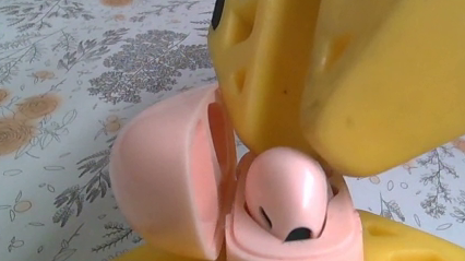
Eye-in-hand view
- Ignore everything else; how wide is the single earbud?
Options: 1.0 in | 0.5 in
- 0.5 in
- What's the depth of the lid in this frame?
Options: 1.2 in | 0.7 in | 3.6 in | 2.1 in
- 2.1 in
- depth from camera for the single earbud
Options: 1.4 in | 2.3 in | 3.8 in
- 2.3 in
